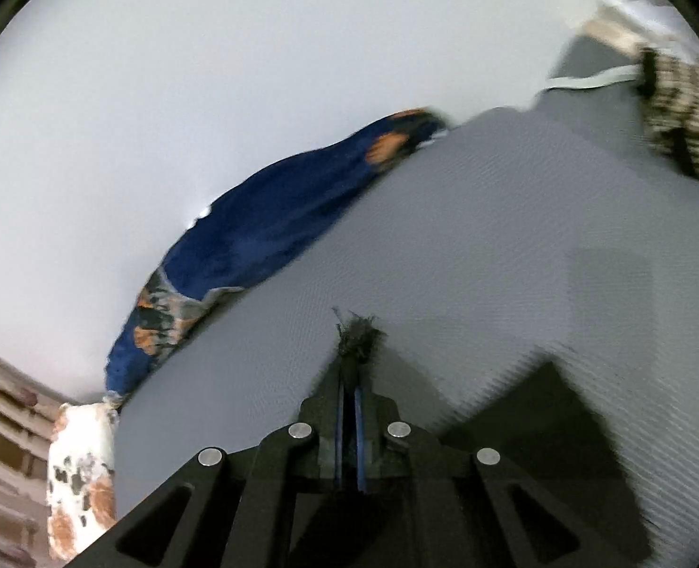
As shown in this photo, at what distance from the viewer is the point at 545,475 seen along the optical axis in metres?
0.121

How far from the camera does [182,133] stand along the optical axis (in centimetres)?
32.5

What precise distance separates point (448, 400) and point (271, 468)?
16.2 cm

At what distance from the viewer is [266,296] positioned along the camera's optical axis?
0.394 metres

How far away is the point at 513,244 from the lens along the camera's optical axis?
22.0 cm

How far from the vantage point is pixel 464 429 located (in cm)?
17.1

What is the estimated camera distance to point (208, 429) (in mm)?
329

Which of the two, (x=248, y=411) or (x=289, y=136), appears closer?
(x=248, y=411)

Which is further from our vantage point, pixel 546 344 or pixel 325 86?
pixel 325 86

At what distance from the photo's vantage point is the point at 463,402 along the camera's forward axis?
0.183 metres

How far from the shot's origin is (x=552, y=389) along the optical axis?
0.149 metres

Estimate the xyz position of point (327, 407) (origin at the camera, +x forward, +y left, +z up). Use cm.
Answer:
(9.6, 0.8, -4.3)

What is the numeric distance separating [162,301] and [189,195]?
0.182 m

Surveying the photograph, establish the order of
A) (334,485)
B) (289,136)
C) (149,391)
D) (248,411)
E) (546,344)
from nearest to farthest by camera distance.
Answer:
1. (334,485)
2. (546,344)
3. (248,411)
4. (289,136)
5. (149,391)

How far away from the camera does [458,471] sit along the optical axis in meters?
0.061

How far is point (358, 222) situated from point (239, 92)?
9.67 inches

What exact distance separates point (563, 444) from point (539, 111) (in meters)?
0.377

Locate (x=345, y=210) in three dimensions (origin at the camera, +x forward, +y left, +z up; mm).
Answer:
(372, 5, 96)

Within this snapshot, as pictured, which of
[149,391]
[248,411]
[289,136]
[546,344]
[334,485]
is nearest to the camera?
[334,485]

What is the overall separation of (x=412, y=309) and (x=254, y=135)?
317mm

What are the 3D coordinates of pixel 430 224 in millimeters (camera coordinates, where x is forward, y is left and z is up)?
(286, -82, 61)

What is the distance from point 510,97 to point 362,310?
434 millimetres

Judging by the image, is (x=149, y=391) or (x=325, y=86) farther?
(x=149, y=391)
